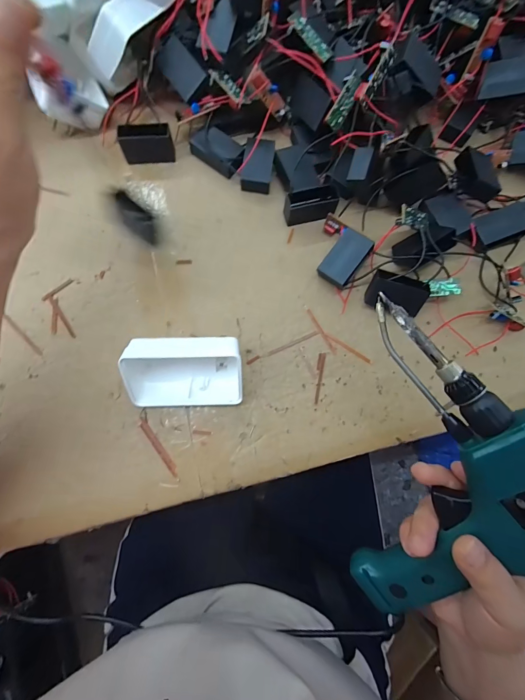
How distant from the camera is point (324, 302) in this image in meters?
0.313

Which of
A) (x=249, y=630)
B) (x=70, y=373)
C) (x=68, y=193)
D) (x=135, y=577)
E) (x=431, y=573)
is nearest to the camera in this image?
(x=431, y=573)

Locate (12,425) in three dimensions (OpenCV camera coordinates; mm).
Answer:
(-211, 63, 281)

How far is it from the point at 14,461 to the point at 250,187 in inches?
12.58

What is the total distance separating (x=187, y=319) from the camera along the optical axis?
0.305m

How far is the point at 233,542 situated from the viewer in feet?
1.519

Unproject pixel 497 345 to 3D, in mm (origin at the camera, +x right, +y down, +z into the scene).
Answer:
(221, -4, 313)

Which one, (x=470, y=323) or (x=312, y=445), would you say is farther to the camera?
(x=470, y=323)

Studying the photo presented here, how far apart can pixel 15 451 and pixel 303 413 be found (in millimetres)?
244

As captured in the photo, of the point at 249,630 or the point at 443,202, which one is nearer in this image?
the point at 249,630

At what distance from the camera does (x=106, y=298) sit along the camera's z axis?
0.306m

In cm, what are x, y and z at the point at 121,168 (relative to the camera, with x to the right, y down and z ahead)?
(-13.9, -17.9, 32.9)

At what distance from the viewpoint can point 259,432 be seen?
0.288 m

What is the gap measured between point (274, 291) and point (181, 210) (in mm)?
123

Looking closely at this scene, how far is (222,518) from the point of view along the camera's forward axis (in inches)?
18.43

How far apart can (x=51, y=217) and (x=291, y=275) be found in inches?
9.33

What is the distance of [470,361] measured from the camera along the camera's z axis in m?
0.308

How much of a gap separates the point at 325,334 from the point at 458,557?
18.6 centimetres

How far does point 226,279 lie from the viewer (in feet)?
1.033

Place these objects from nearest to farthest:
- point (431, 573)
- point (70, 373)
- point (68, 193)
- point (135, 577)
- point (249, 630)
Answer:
1. point (431, 573)
2. point (249, 630)
3. point (70, 373)
4. point (68, 193)
5. point (135, 577)

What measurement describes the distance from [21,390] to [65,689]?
0.687 feet

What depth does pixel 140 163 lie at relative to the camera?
33.1cm
